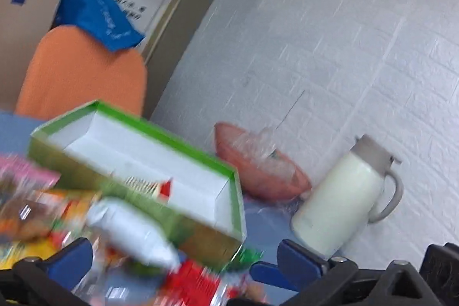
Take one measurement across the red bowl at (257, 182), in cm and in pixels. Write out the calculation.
Real size ≈ 20.1 cm
Edges: (215, 142), (299, 194)
Size in the image = √((299 − 215)² + (194 − 142)²) = 99 px
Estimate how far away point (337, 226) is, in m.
0.498
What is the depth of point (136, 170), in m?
0.466
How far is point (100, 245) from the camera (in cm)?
24.4
